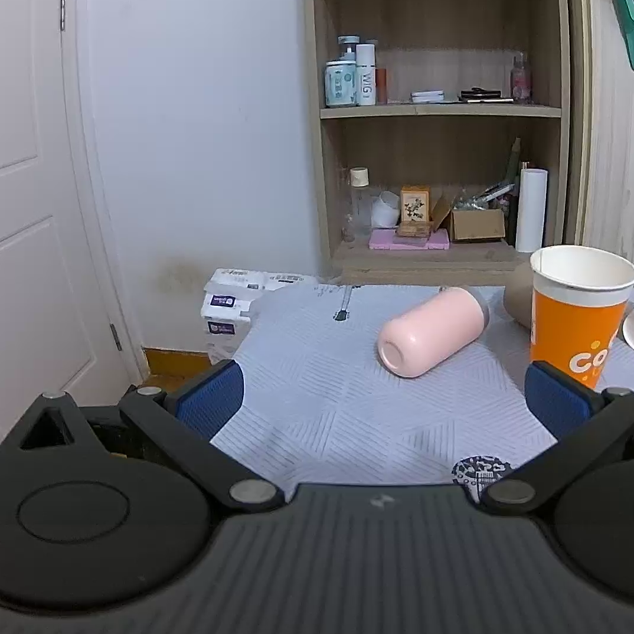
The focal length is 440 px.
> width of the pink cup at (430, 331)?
6.2 centimeters
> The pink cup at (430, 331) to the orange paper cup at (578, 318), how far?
14.8 centimeters
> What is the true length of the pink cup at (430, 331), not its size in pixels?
12.4 centimeters
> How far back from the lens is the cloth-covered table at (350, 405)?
38.3 centimeters
